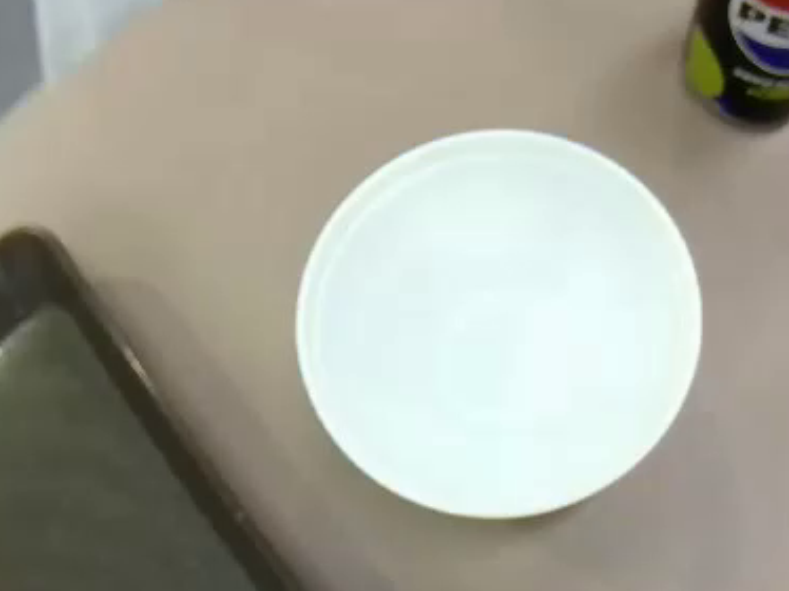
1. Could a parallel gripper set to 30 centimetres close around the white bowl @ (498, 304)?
Yes.
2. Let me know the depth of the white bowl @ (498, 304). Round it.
It's about 21 centimetres away.
